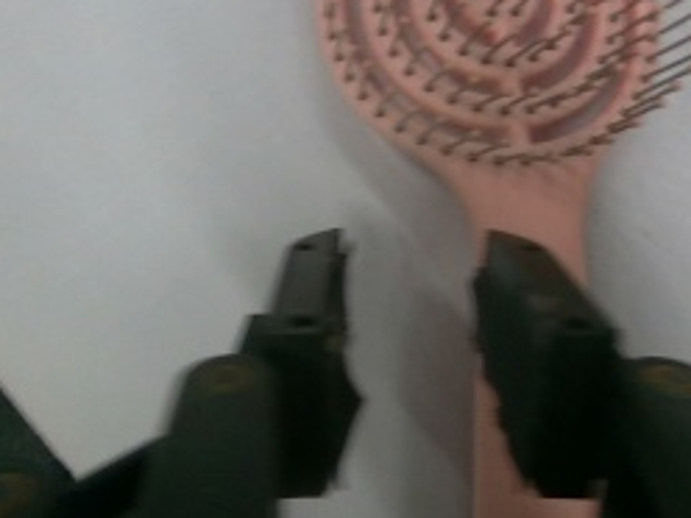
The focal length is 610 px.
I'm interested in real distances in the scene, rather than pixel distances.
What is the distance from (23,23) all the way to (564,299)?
123 millimetres

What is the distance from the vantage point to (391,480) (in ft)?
0.444

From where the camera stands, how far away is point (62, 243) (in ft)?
0.430

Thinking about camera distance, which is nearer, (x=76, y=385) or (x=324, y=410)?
(x=324, y=410)

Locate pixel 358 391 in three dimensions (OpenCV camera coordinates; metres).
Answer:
(0.003, 0.028, 0.131)

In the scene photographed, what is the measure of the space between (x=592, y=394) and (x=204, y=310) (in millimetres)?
85

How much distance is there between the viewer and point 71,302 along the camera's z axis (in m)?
0.132

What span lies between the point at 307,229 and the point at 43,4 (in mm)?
74

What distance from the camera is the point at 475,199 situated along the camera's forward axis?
4.55 inches

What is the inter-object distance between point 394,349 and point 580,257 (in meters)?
0.047

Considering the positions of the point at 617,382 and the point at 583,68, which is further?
the point at 583,68

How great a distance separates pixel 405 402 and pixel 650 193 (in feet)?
0.237

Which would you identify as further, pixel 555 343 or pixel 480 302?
pixel 480 302

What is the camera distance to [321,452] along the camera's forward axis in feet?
0.254

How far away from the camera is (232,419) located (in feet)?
0.210

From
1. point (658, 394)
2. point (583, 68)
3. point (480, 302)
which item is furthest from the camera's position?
point (583, 68)

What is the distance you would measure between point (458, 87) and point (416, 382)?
0.064 meters

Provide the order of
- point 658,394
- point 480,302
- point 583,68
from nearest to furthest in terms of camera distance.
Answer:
point 658,394 → point 480,302 → point 583,68

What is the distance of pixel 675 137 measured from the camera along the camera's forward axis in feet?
0.440

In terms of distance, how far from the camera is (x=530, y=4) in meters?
0.121

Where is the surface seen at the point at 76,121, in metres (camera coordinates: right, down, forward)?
(-0.058, -0.030, 0.130)

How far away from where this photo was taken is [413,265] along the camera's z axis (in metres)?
0.133

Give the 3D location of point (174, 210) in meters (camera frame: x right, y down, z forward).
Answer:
(-0.037, -0.011, 0.132)
